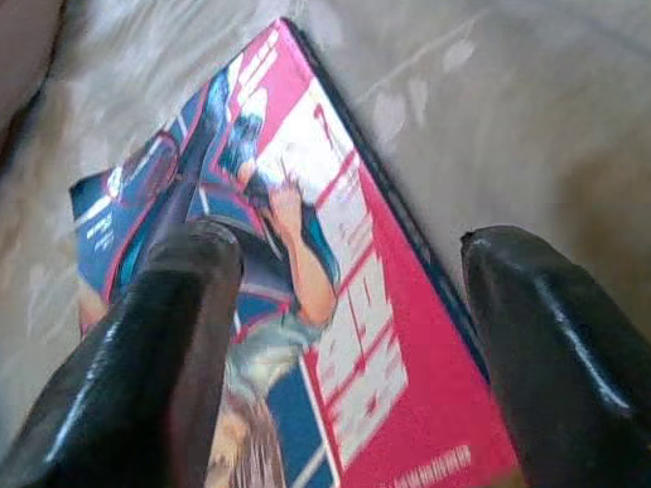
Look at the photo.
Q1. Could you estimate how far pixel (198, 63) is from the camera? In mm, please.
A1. 273

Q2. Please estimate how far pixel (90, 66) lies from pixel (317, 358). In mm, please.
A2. 290

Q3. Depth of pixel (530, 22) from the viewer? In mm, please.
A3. 157

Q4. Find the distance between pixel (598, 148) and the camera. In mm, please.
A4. 130

